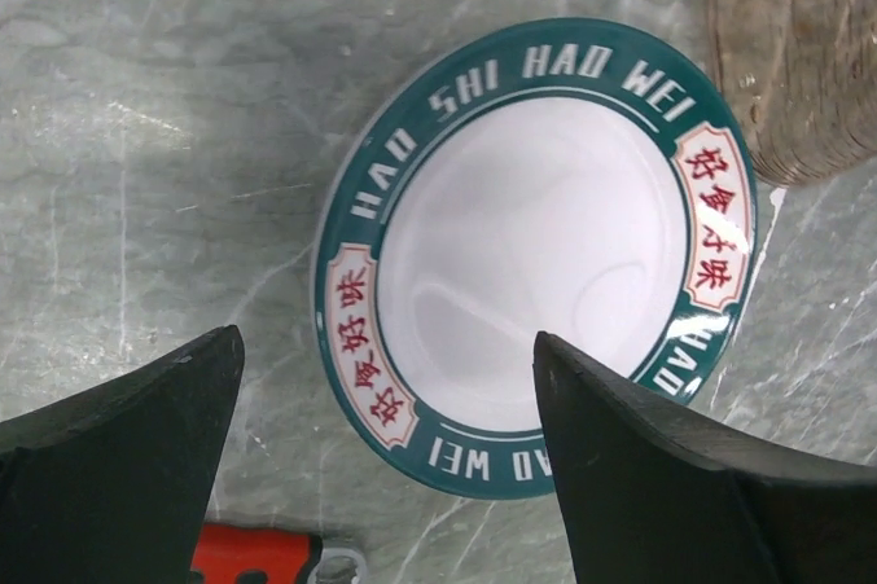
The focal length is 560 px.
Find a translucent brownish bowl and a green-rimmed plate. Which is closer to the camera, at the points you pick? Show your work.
Translucent brownish bowl: pixel (832, 33), depth ≈ 27.5 cm
Green-rimmed plate: pixel (542, 201), depth ≈ 23.3 cm
Comparison: 23.3 < 27.5
Closer: green-rimmed plate
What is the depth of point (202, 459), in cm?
12.2
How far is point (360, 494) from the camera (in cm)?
26.9
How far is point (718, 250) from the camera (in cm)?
25.4
